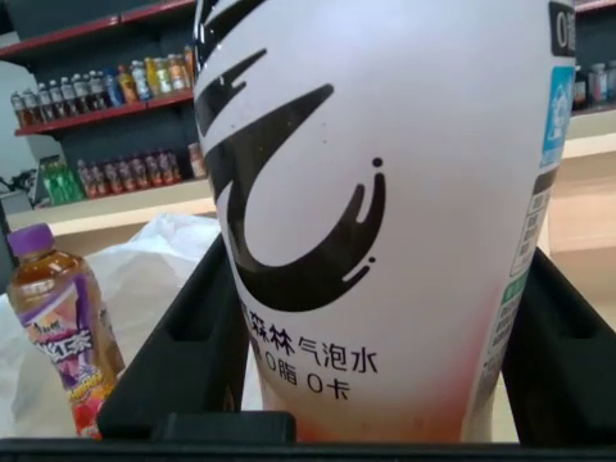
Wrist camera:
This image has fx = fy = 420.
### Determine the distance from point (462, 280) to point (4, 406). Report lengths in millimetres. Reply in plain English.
Around 445 mm.

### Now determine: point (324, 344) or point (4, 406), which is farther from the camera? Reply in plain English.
I'd go with point (4, 406).

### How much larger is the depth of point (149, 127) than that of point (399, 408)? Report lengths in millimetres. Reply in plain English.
By about 1952 mm.

